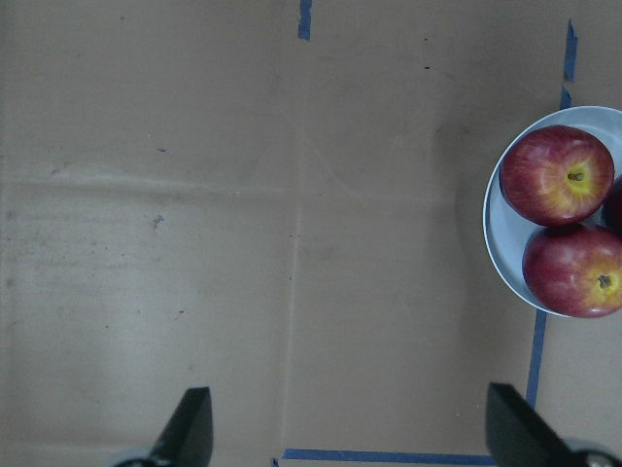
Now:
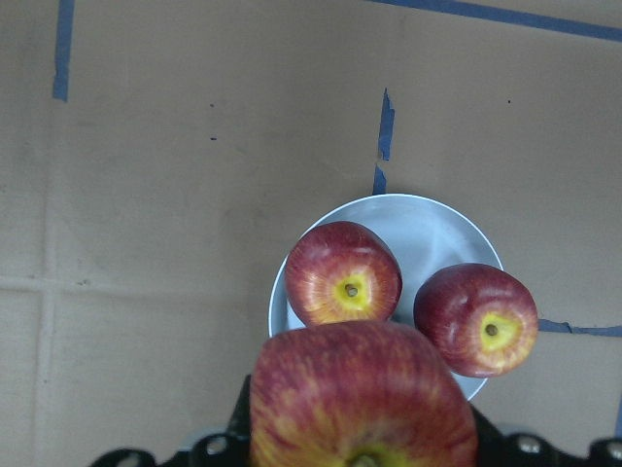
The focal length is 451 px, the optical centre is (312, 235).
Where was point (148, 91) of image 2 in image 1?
[375, 29]
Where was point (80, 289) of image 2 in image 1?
[319, 199]
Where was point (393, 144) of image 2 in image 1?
[576, 67]
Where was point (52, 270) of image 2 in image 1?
[297, 184]
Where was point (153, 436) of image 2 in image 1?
[376, 325]
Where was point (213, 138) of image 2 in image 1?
[427, 67]
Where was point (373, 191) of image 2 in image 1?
[561, 107]
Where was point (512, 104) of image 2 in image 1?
out of view
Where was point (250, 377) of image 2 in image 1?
on the gripper
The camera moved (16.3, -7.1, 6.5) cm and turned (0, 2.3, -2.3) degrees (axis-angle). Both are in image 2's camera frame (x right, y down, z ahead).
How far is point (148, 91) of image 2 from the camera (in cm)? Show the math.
Same point in image 1: (375, 29)
Lens distortion: small
Without the rotation = (375, 29) rotated by (0, -2.3, 2.3) degrees = (365, 32)
Parallax in x = 365 - 148 = 217 px
Pixels from centre = 365 - 312 = 53 px
Depth = (focal length * move right - pixels from centre * move ahead) / parallax = (451 * 16.3 - 53 * 6.5) / 217 = (7351.3 - 344.5) / 217 = 7006.8 / 217 = 32.3 cm
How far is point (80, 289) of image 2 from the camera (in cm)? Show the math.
Same point in image 1: (319, 199)
Lens distortion: small
Without the rotation = (319, 199) rotated by (0, -2.3, 2.3) degrees = (302, 199)
Parallax in x = 302 - 80 = 222 px
Pixels from centre = 302 - 312 = -10 px
Depth = (focal length * move right - pixels from centre * move ahead) / parallax = (451 * 16.3 - (-10) * 6.5) / 222 = (7351.3 - (-65)) / 222 = 7416.3 / 222 = 33.4 cm
